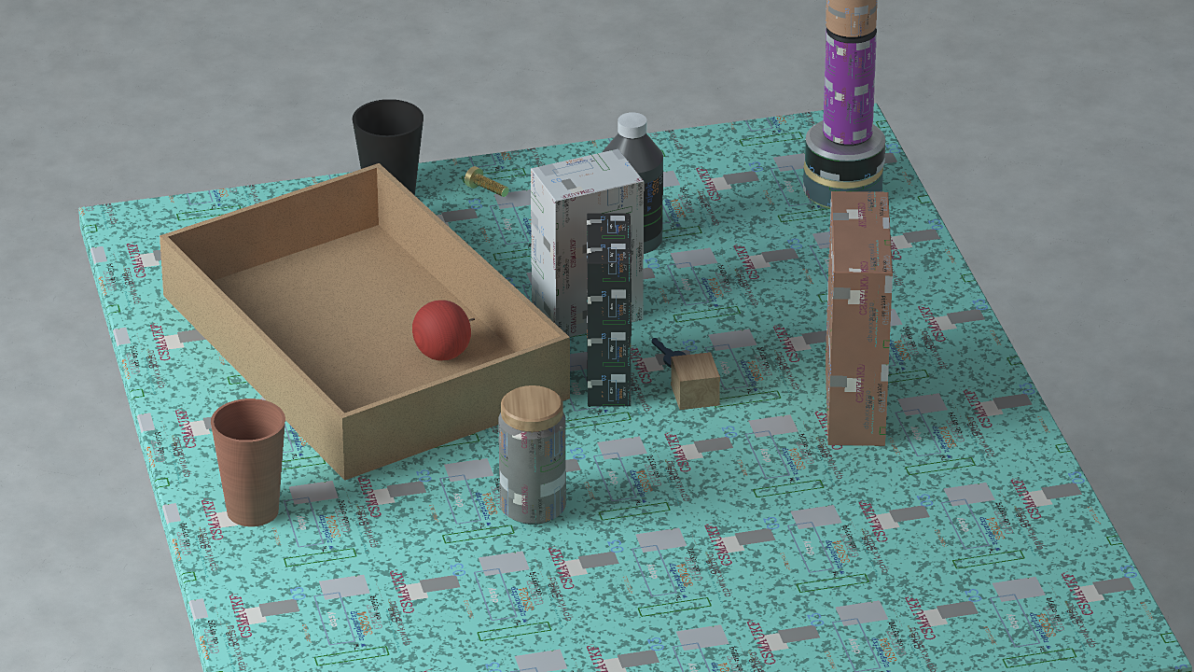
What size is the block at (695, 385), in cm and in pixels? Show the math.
True span ~ 5.3 cm
Edges: (692, 355), (698, 407)
Apparent span = sqrt((698 - 692)**2 + (407 - 355)**2) = 52 px
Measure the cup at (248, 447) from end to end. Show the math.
True span ~ 12.3 cm
Edges: (248, 399), (248, 525)
Apparent span = 525 - 399 = 126 px
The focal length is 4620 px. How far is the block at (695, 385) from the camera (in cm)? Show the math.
Distance from the camera = focal length * true span / apparent span = 4620 * 5.3 / 52 = 470.9 cm
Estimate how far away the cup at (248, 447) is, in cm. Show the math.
Distance from the camera = focal length * true span / apparent span = 4620 * 12.3 / 126 = 451.0 cm
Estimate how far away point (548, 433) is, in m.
4.405
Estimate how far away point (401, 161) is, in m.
4.890
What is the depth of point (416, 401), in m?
4.526
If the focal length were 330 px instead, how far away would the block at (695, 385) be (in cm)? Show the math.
Distance from the camera = focal length * true span / apparent span = 330 * 5.3 / 52 = 33.6 cm
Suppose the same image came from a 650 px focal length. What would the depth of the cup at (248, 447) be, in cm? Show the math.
Distance from the camera = focal length * true span / apparent span = 650 * 12.3 / 126 = 63.5 cm
